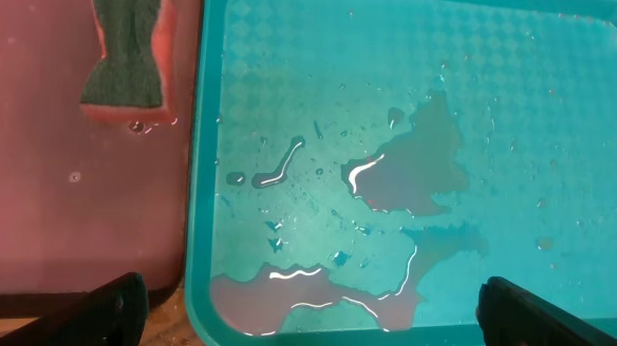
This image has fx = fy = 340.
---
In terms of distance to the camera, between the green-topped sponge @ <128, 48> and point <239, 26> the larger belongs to point <239, 26>.
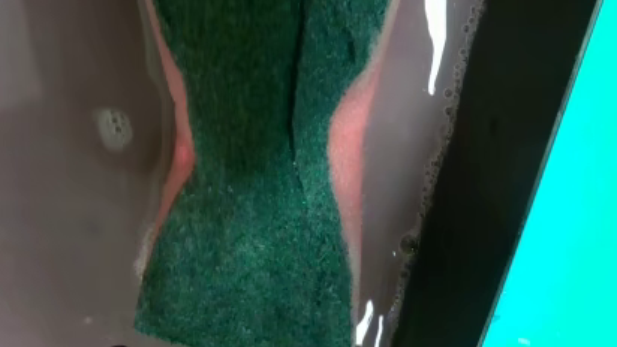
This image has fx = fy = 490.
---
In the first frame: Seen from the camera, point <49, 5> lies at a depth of 25 centimetres.
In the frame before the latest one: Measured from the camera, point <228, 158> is 24 centimetres away.
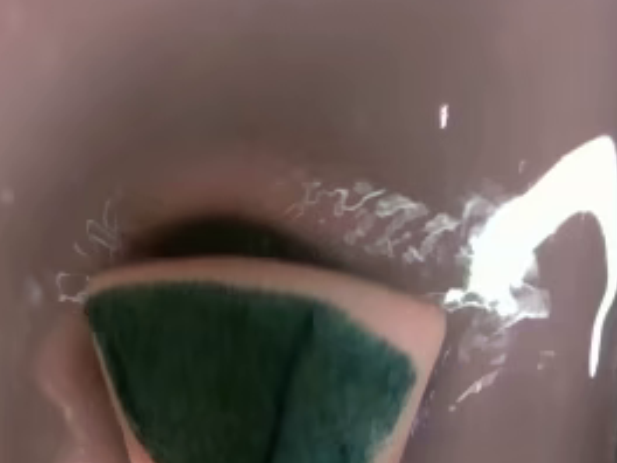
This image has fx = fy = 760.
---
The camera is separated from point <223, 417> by 9 centimetres.
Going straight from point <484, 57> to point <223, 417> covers 7 centimetres.
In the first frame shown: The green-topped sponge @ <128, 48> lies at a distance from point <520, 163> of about 31 centimetres.
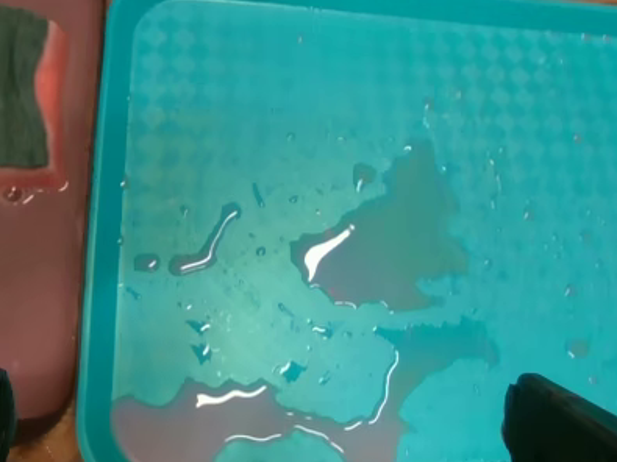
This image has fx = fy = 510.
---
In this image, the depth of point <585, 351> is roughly 30 centimetres.
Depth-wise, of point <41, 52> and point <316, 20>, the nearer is point <41, 52>.
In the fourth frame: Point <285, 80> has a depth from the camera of 30 centimetres.
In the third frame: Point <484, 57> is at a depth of 13 centimetres.
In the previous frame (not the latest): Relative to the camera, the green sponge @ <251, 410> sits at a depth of 9 centimetres.
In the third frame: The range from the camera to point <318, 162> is 13 centimetres.
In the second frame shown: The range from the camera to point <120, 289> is 14 centimetres.
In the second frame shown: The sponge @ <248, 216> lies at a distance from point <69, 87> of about 6 centimetres.
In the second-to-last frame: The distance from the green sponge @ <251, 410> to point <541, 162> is 6 centimetres.
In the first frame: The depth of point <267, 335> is 22 centimetres.
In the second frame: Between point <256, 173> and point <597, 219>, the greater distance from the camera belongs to point <597, 219>.
